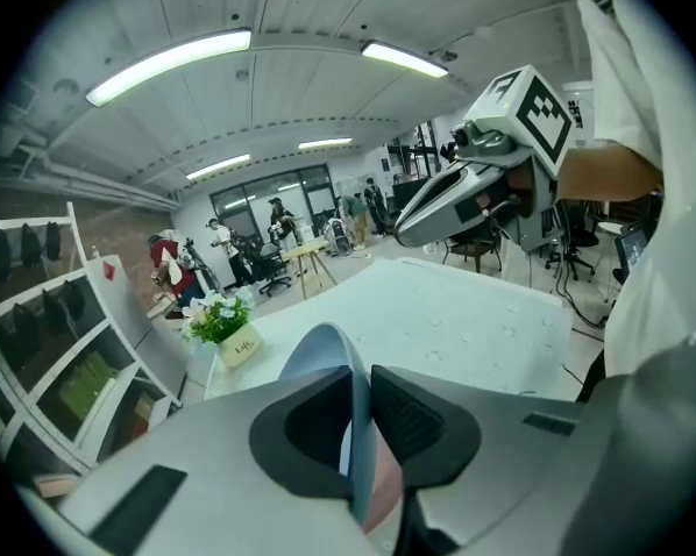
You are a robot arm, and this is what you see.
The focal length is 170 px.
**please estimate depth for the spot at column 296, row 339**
about 0.450 meters

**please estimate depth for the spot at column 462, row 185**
about 0.120 meters

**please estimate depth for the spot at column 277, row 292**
about 3.091 meters

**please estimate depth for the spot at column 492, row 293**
about 0.373 meters

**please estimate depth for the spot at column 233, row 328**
about 0.398 meters

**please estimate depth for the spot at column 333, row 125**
about 3.066 meters

